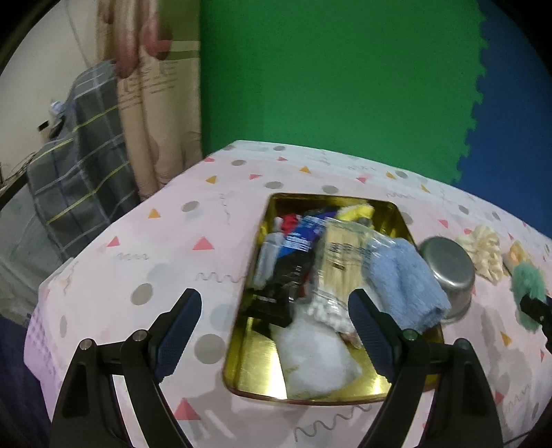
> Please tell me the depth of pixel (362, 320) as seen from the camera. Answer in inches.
~3.5 inches
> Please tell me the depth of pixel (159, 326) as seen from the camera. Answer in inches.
~2.9 inches
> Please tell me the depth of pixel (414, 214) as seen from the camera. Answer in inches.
~12.5 inches
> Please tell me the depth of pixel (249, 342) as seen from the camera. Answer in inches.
~7.2 inches
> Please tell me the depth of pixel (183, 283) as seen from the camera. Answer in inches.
~9.1 inches
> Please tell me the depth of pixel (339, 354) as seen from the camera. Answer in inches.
~5.4 inches
